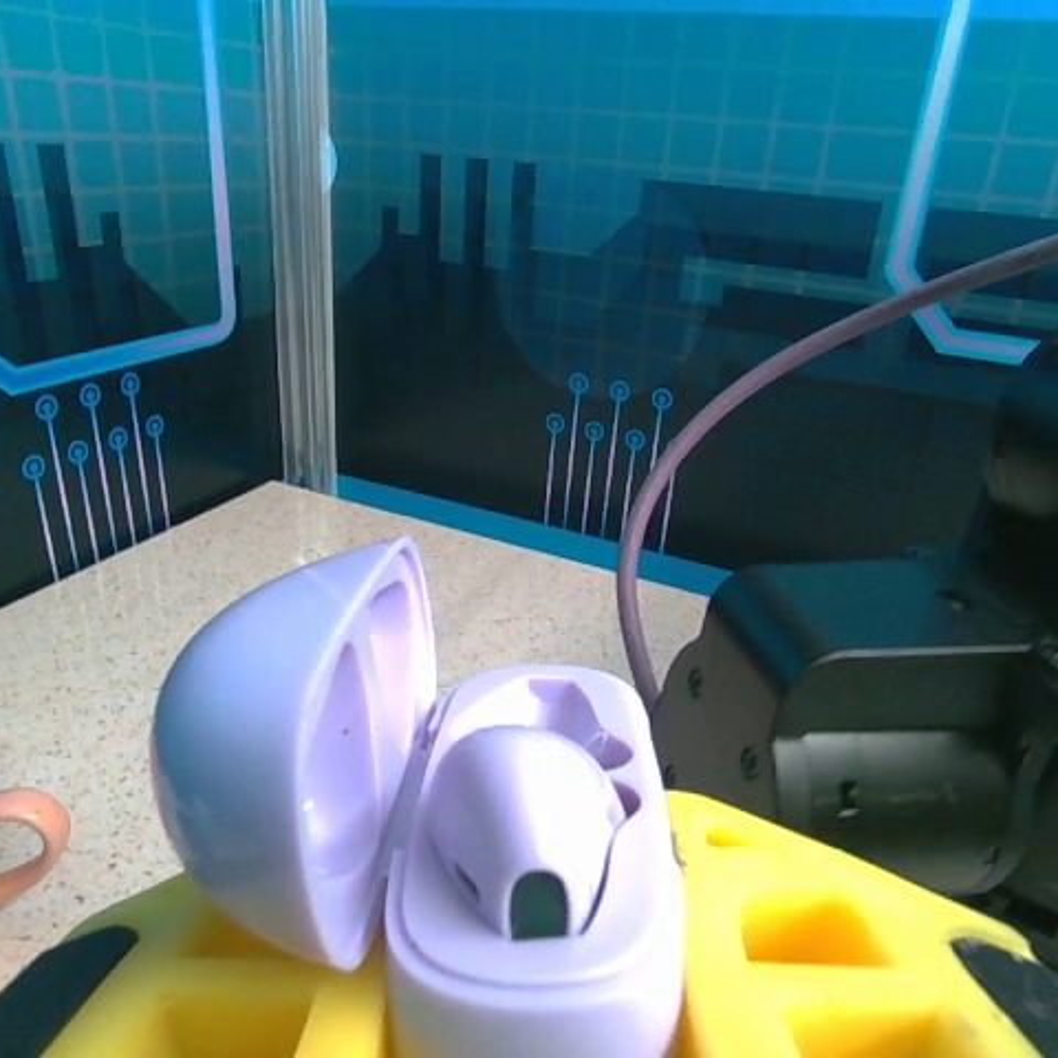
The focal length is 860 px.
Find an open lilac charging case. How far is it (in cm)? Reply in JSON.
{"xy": [532, 880], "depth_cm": 5.5}
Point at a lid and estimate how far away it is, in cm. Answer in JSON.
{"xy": [278, 739], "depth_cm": 5.3}
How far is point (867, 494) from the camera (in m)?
0.66
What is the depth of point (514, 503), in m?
0.80
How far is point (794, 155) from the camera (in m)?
0.60
